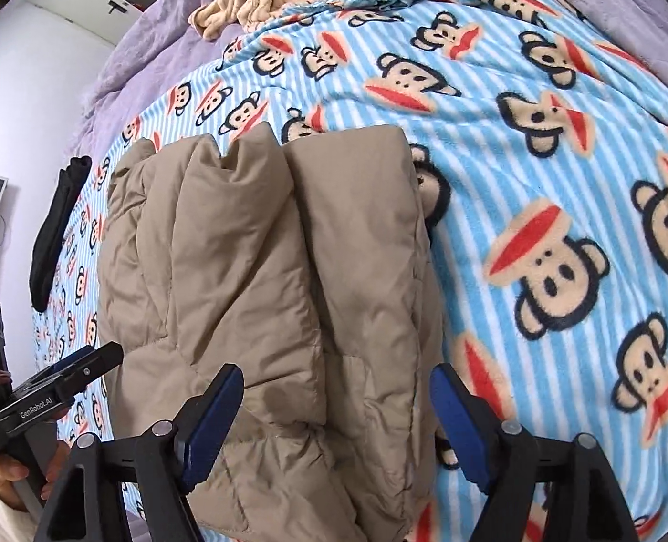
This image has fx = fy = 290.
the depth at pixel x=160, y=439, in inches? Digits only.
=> 2.4
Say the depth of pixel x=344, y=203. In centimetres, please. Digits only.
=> 13.7
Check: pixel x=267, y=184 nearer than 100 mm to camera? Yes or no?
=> No
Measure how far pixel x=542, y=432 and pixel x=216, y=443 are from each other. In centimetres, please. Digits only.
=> 17.3
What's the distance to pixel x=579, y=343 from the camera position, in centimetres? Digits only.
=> 12.3
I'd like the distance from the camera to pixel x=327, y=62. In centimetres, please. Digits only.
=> 25.6
